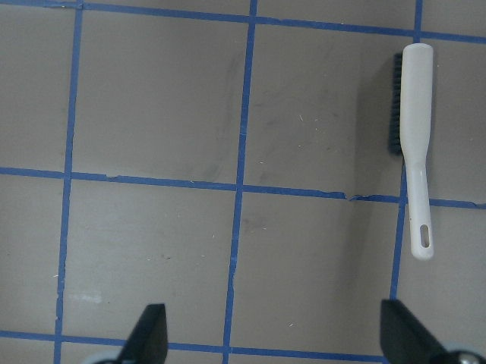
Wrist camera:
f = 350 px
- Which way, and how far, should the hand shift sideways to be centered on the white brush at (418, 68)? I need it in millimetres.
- 206 mm right
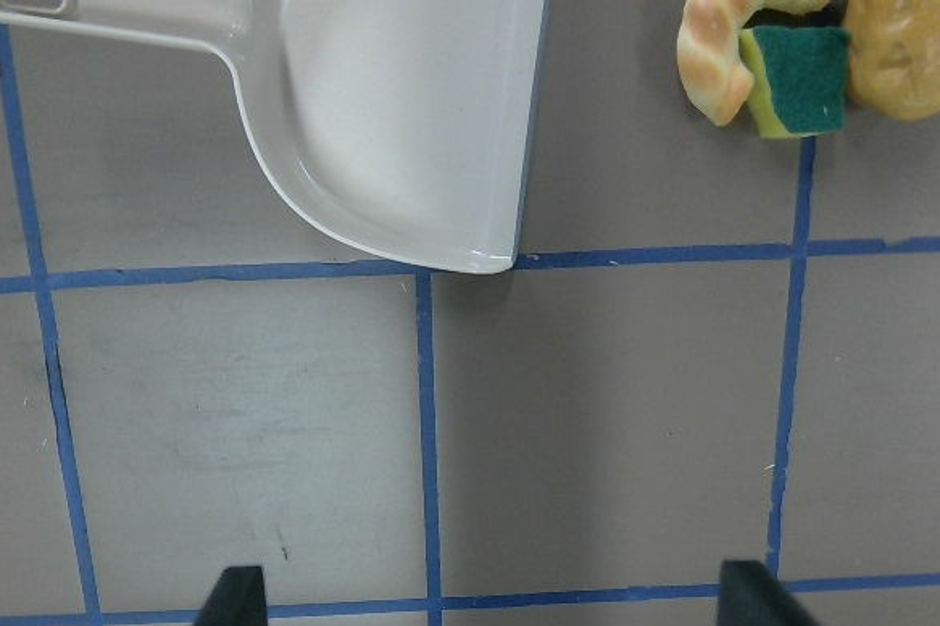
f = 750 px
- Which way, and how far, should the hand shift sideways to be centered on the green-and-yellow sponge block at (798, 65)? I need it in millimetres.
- 186 mm right
